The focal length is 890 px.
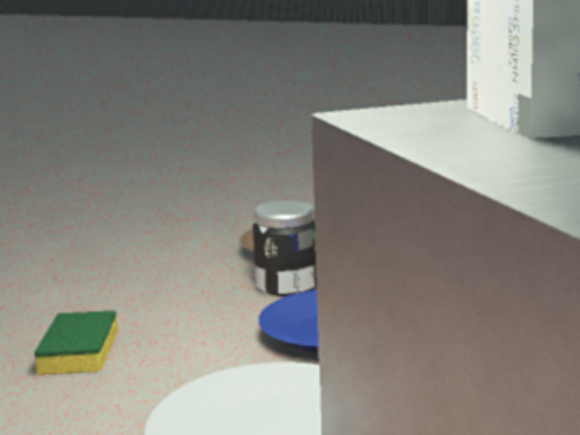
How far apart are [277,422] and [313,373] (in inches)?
2.83

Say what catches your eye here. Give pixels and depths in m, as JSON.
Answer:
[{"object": "jar", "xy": [284, 248], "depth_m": 1.014}, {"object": "plate", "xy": [241, 426], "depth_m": 0.761}, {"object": "sponge", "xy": [77, 342], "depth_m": 0.886}]

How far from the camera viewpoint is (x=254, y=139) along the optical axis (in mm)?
1878

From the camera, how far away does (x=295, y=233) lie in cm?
101.1

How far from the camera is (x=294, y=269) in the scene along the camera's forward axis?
102.3 cm

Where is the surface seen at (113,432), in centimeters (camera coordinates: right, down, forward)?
(-14.4, 17.6, 77.2)

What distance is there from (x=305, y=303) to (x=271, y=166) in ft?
2.253

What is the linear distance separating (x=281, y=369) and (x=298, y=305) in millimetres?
152

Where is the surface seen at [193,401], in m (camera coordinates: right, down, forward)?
(-0.081, 0.156, 0.789)

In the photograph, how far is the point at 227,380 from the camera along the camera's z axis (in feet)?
2.687

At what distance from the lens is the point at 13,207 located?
1.444 metres

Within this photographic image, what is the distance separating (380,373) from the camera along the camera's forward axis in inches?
18.20

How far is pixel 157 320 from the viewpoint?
99.1cm

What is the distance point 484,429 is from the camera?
36.3 cm
